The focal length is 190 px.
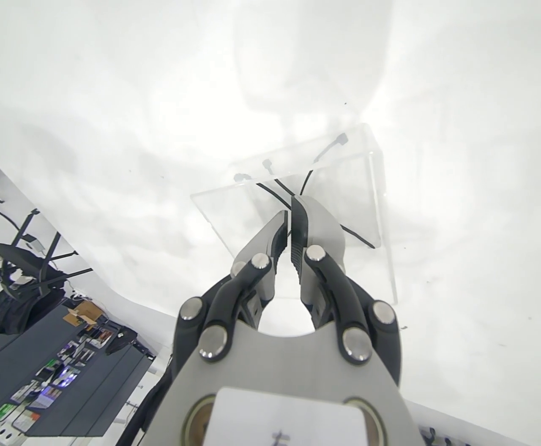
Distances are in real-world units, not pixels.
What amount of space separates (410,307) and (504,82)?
16.7 centimetres

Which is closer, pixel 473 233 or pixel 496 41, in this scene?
pixel 496 41

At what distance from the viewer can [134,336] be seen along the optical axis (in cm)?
384.1

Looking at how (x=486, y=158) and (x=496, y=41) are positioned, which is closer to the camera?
(x=496, y=41)

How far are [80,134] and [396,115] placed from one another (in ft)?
0.778

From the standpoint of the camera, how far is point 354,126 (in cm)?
9.9

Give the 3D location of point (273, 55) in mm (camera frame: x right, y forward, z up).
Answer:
(-7, 92, 75)

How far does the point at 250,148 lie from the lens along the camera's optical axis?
0.406 ft

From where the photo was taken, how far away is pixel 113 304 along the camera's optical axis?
295.8cm

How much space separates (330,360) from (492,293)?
0.511 feet

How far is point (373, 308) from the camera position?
0.070 m

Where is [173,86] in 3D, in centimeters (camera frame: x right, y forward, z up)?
(-6.9, 11.5, 7.4)

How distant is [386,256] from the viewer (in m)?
0.142

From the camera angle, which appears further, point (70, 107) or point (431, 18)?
point (70, 107)

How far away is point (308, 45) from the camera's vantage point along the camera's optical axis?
8.6 cm

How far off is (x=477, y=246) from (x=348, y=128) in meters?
0.110

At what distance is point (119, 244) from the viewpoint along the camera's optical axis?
252 mm

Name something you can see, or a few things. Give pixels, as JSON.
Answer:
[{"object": "black zip ties", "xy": [307, 179]}, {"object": "clear plastic box", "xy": [383, 199]}]
